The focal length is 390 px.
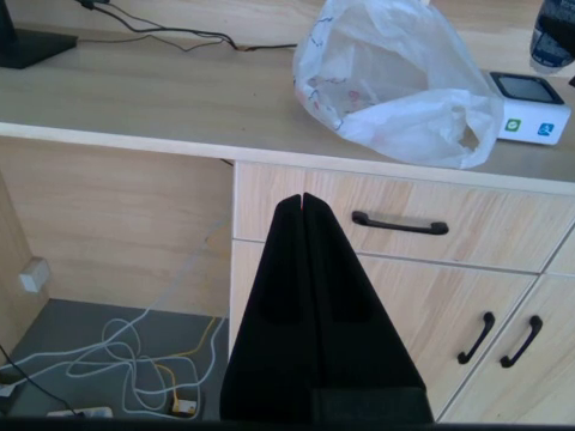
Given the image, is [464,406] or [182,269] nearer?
[464,406]

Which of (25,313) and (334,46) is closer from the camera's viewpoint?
(334,46)

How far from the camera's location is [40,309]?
4.637 feet

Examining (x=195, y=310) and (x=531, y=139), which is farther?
(x=195, y=310)

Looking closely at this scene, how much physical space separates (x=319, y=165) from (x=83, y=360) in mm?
1220

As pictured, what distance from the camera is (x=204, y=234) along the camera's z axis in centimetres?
125.4

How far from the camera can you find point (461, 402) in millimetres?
809

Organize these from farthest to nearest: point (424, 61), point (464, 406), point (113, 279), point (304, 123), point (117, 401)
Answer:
1. point (113, 279)
2. point (117, 401)
3. point (464, 406)
4. point (424, 61)
5. point (304, 123)

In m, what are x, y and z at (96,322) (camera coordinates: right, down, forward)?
(-0.707, 0.398, 1.402)

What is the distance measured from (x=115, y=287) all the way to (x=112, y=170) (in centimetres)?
52.7

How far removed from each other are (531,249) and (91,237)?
1238 mm

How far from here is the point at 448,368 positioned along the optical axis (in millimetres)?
744

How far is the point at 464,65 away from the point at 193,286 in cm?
113.8

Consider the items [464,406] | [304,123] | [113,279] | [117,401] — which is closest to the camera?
[304,123]

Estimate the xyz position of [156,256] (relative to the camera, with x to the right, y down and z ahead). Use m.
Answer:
(-0.454, 0.145, 1.328)

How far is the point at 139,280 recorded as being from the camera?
4.600 ft

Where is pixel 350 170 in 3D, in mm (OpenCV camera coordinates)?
(81, -57, 506)

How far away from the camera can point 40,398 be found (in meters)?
1.186

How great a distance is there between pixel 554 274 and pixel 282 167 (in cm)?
44.6

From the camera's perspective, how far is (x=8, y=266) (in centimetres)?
121.7

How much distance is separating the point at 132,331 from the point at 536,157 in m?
1.342

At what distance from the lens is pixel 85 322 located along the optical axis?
139.7cm

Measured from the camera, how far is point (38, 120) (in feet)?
1.539
